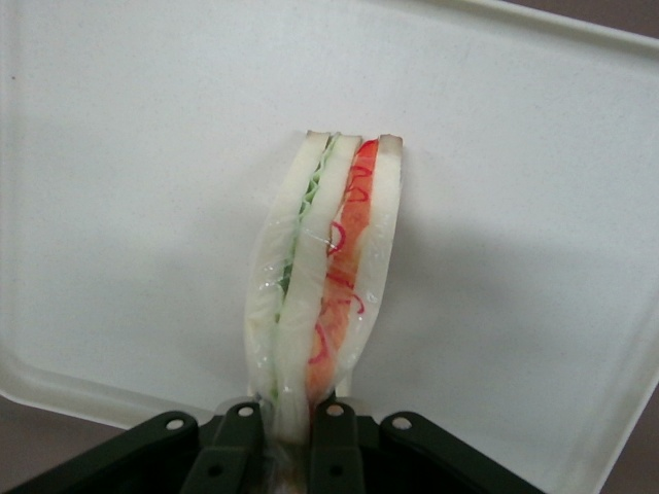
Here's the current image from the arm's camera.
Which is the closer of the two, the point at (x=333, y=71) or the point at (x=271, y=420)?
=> the point at (x=271, y=420)
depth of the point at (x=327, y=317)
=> about 148 mm
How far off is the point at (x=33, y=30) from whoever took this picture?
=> about 196 mm
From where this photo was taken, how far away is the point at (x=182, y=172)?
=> about 210 mm
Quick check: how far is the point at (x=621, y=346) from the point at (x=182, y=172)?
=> about 256 mm
